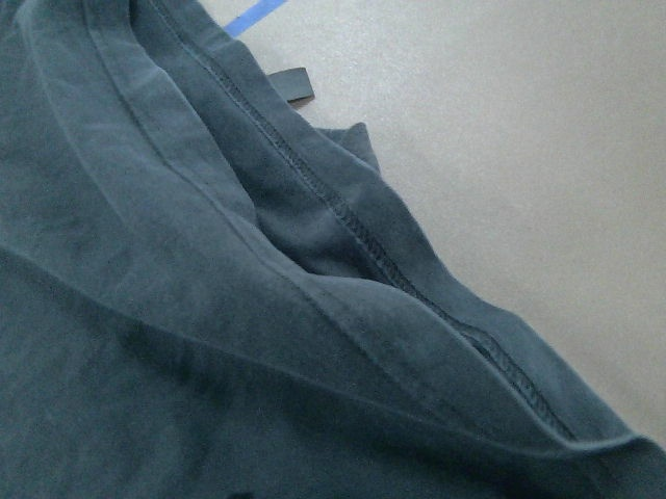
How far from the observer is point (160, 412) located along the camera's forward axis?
178 mm

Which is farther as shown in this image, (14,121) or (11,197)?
(14,121)

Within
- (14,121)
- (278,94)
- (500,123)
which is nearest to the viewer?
(500,123)

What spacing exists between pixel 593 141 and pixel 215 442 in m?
0.177

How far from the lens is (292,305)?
0.462 feet

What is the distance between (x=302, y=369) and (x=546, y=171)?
0.384 ft

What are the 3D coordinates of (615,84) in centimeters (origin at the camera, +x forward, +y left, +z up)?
(18.5, -10.9, 6.3)

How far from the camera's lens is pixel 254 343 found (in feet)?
0.486

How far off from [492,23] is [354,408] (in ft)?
0.551

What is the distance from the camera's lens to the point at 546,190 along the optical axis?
0.587ft

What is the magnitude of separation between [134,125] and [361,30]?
0.357 feet

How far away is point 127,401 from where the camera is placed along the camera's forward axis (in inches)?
7.17

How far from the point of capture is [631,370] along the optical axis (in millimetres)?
155

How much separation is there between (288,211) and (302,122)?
45 mm

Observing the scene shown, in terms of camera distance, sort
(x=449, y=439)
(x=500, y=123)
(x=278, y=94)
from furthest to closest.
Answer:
(x=278, y=94), (x=500, y=123), (x=449, y=439)

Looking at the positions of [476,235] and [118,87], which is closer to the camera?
[476,235]

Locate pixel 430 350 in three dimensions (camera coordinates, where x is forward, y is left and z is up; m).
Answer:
(0.130, -0.026, -0.028)

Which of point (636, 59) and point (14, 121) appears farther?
point (14, 121)

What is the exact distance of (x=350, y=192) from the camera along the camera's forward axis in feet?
0.552

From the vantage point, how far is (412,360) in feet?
0.429

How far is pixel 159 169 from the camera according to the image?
0.183 m

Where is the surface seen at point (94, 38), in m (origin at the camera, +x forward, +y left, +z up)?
(0.231, 0.116, 0.101)

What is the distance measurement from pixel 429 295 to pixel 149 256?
99mm
